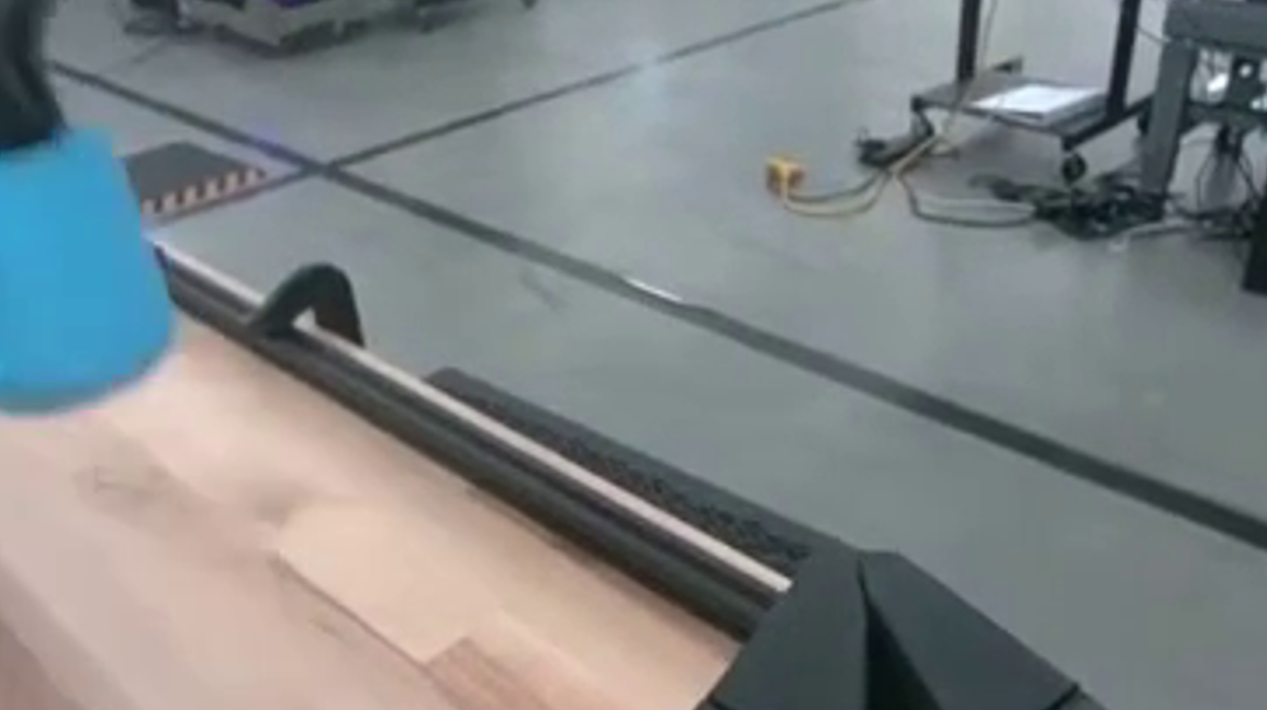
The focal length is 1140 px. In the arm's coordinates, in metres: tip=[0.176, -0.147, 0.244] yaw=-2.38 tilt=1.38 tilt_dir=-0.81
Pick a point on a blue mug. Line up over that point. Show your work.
Blue mug: pixel (1, 267)
Spot straight below the gripper: below the image
Offset right in the image ≈ -0.255 m
Offset up in the image ≈ 0.262 m
Image right, in the arm's axes = (cos(yaw), sin(yaw)) = (cos(-2.38), sin(-2.38)) = (-0.724, -0.690)
Image up, in the arm's axes = (-sin(yaw), cos(yaw)) = (0.690, -0.724)
Move = offset right × image right + offset up × image up = -0.255 × (-0.724, -0.690) + 0.262 × (0.690, -0.724) = (0.365, -0.014) m
New position = tip + move = (0.176, -0.147) + (0.365, -0.014) = (0.541, -0.161) m
Length of the move = √(0.365² + (-0.014)²) = 0.365 m
Already lined up (within 0.02 m)? 0.365 ≥ 0.02, so no
